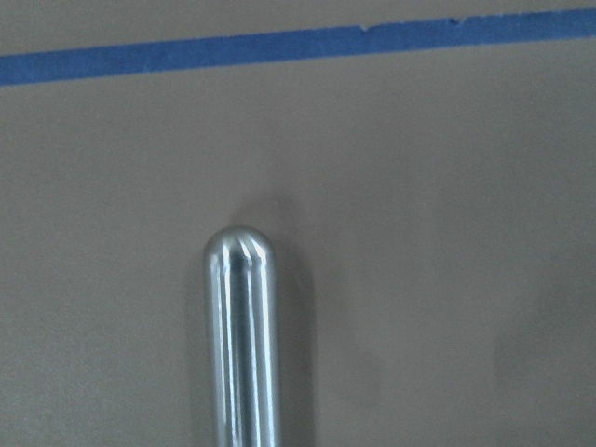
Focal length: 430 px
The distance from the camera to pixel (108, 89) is 15 cm.
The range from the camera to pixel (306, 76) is 15 cm.
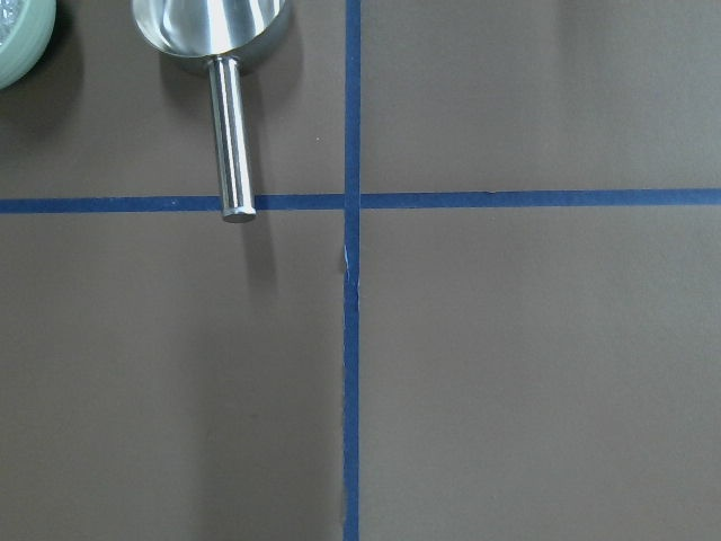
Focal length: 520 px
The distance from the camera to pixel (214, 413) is 34 cm.
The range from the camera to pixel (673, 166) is 32 cm.
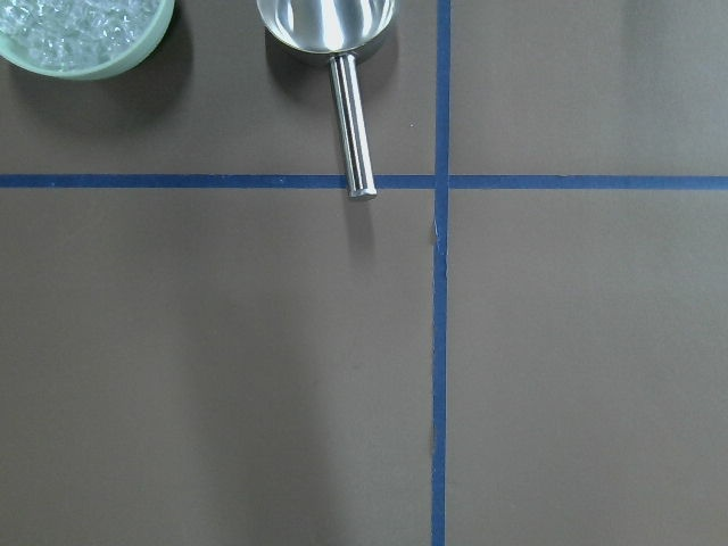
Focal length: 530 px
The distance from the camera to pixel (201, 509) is 39 cm.
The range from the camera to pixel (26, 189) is 39 cm.
